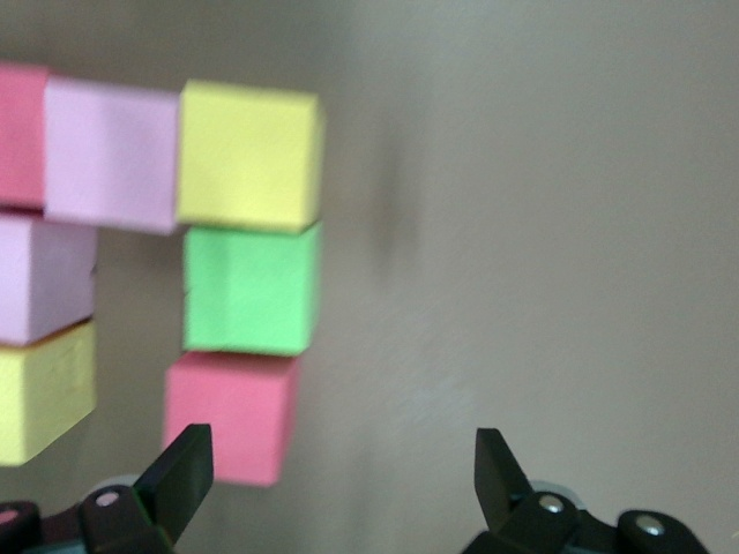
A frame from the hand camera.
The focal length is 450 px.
The remaining forward travel before the fingers are even with the pink block at (239,392) is 60 millimetres.
The remaining forward travel before the fingers are even with the yellow block at (47,375) is 75 millimetres.
To line the gripper up with the pink block at (239,392), it needs to move 57 millimetres left.
